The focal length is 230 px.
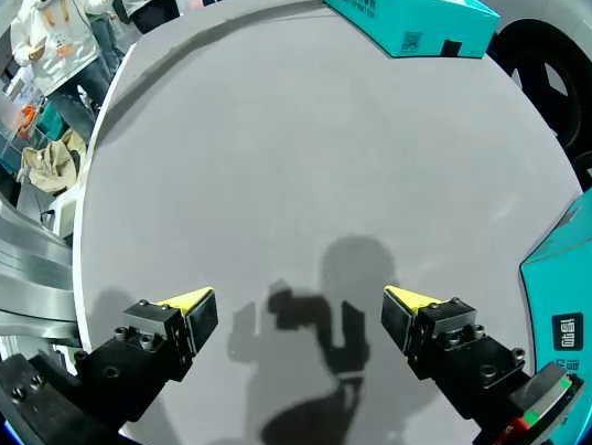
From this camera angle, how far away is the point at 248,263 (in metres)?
0.236

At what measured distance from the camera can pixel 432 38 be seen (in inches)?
10.75

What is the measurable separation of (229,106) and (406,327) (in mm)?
346

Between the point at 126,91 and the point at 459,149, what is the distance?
0.683 m

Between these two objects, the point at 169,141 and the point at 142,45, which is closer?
the point at 169,141

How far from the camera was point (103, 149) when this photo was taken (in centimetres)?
32.7

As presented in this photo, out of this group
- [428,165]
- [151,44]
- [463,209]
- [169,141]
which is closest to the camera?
[463,209]

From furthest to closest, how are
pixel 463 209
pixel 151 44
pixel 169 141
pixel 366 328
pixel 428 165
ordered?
pixel 151 44, pixel 169 141, pixel 428 165, pixel 463 209, pixel 366 328

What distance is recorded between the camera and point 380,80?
303 millimetres

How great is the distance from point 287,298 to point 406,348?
0.507 feet

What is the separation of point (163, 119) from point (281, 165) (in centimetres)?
23.8

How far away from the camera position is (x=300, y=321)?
0.213m

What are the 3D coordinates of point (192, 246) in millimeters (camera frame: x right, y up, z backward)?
(-118, -29, -247)

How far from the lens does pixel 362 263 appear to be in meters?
0.225

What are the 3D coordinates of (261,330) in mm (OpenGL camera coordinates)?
(-34, -108, -213)

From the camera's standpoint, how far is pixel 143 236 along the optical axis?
25.8cm

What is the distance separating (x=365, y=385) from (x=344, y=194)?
0.205 m

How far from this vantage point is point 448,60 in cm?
31.7

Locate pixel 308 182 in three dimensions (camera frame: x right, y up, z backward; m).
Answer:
(0.013, 0.044, -0.258)

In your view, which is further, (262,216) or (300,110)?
(300,110)

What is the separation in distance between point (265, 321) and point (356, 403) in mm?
131

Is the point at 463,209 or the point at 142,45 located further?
the point at 142,45

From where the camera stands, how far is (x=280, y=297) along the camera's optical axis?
0.222m
